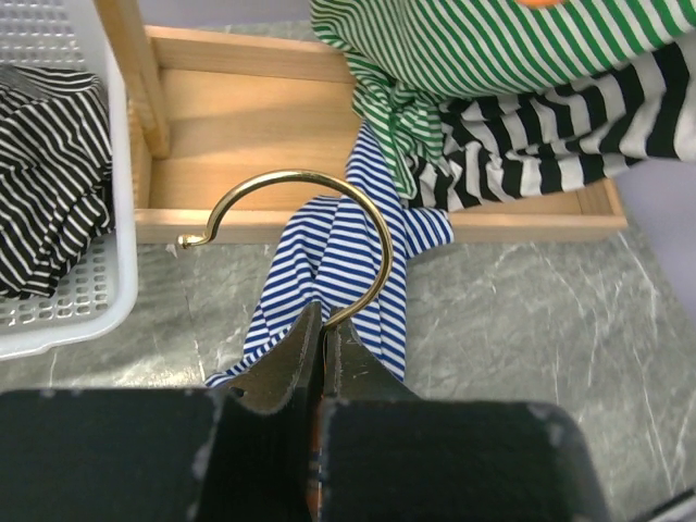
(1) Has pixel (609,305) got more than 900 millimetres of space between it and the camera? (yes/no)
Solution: no
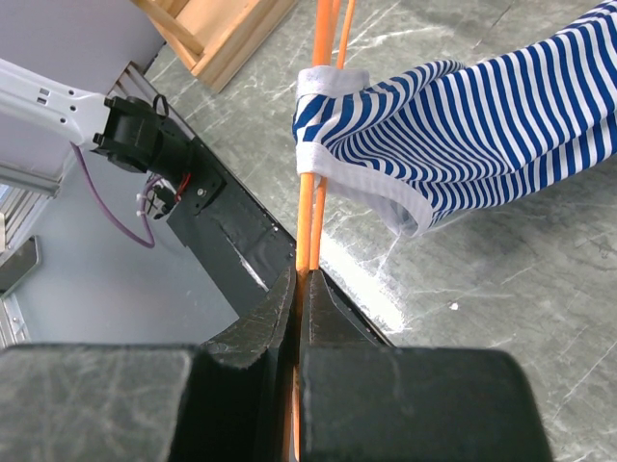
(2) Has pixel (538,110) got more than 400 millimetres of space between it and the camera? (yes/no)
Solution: no
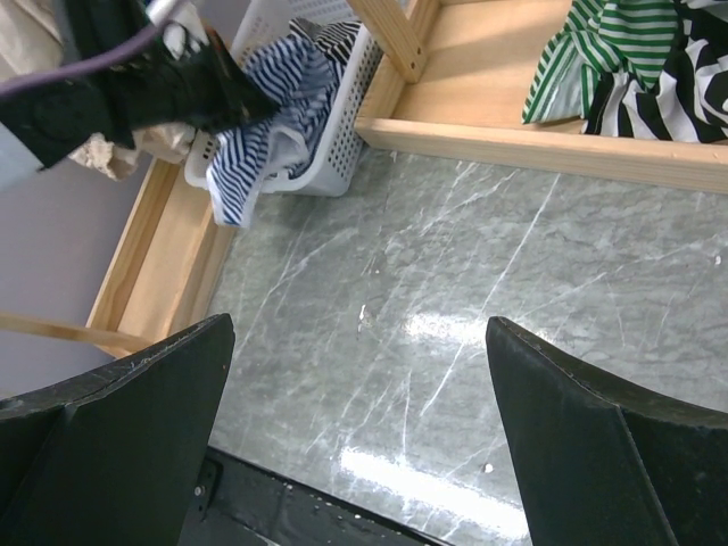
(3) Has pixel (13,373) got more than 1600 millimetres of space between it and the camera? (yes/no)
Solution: no
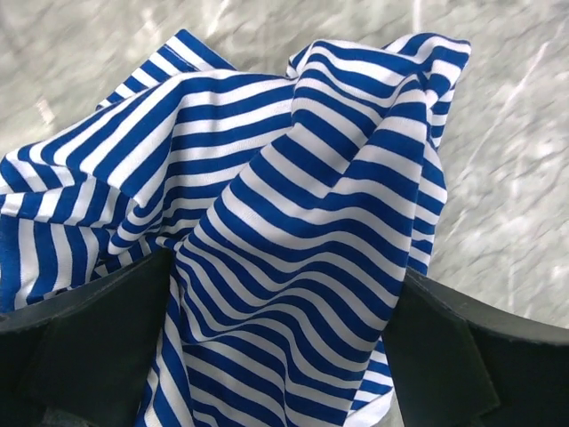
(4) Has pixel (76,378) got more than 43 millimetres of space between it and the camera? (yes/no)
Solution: yes
